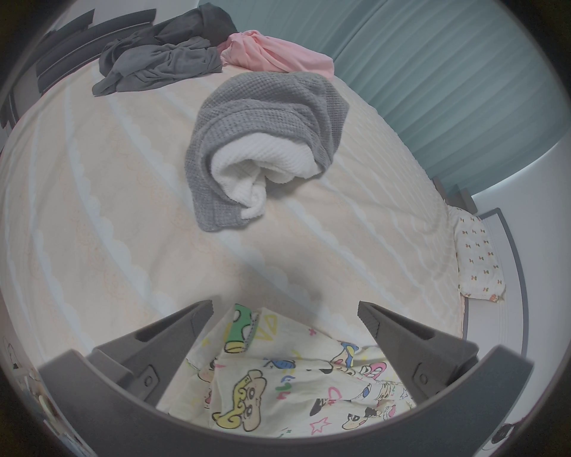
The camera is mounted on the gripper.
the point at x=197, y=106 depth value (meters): 0.163
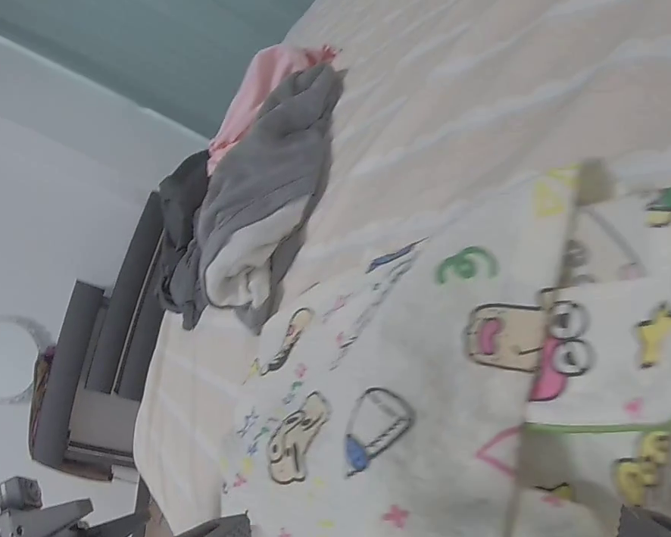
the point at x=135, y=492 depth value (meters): 2.206
